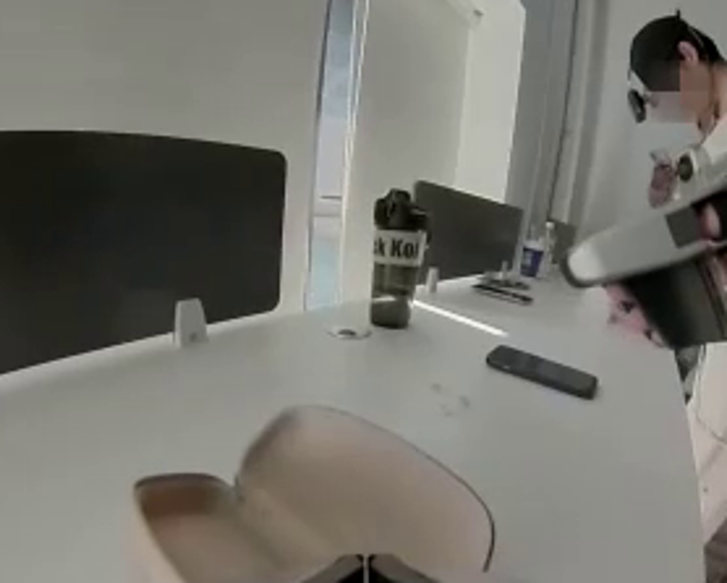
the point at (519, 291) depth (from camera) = 1101mm
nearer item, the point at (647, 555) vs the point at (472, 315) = the point at (647, 555)
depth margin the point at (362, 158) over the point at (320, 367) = 591mm
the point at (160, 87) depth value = 586mm
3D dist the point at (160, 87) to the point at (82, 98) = 130mm
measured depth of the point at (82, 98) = 489mm
